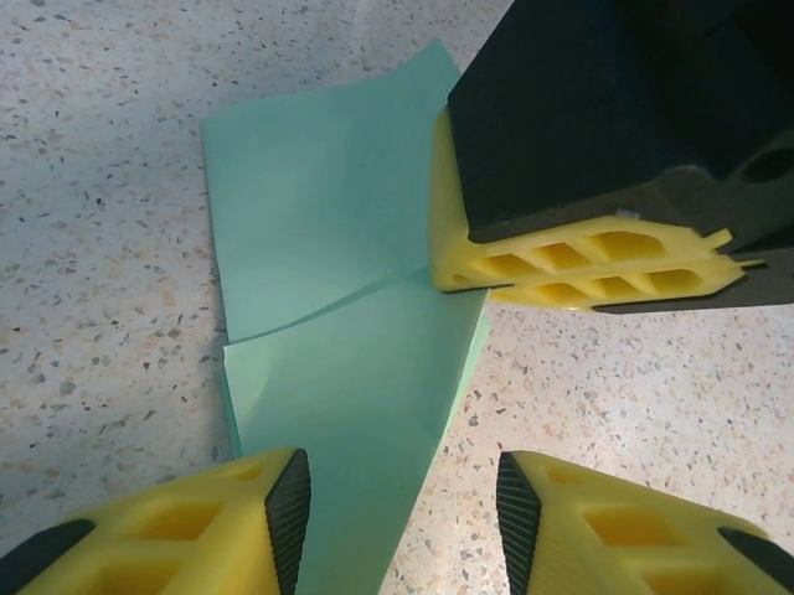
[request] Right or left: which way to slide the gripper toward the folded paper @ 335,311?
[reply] Relative to the gripper, the folded paper @ 335,311 is on the left.
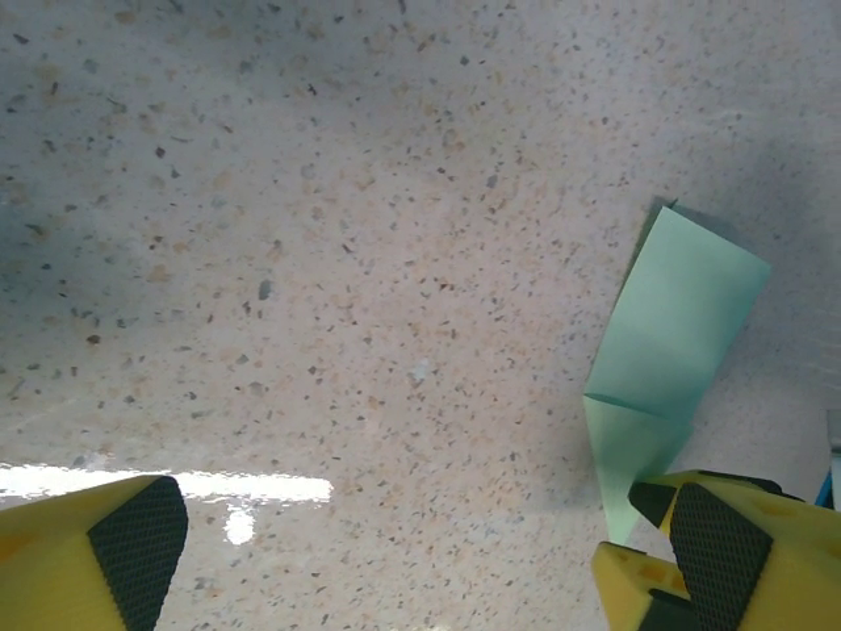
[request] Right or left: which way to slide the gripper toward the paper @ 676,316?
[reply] Relative to the gripper, the paper @ 676,316 is on the right.
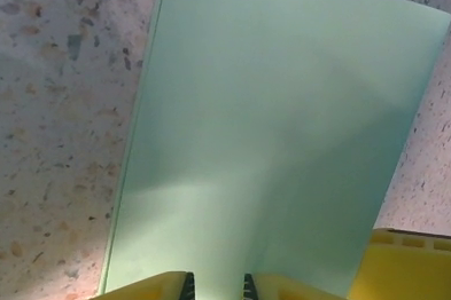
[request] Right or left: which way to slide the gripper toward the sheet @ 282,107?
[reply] Relative to the gripper, the sheet @ 282,107 is on the right.
